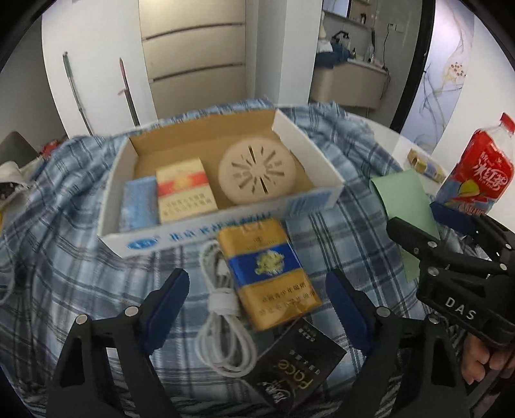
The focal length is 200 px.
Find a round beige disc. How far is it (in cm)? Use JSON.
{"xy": [255, 173], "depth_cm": 20.0}
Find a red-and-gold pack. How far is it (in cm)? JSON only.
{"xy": [185, 190], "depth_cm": 18.8}
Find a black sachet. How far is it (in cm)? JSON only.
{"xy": [299, 363], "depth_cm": 10.3}
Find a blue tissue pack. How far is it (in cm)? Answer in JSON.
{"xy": [139, 205], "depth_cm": 16.9}
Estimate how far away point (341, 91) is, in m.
1.176
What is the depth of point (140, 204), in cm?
17.0
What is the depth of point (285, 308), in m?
0.126
